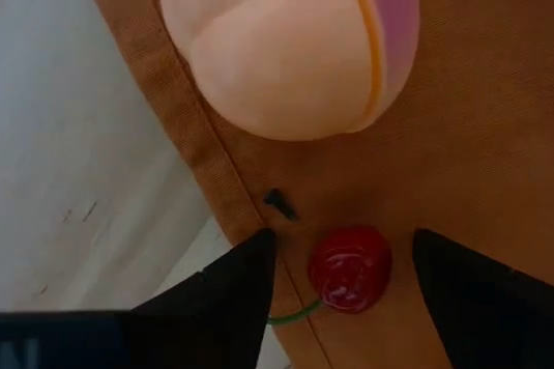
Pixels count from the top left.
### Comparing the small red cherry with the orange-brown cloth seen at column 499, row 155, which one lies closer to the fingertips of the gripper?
the small red cherry

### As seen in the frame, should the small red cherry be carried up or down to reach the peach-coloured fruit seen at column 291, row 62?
up

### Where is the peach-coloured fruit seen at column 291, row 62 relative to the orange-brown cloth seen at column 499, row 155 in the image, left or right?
left

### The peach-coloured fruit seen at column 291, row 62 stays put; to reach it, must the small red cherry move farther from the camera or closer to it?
closer

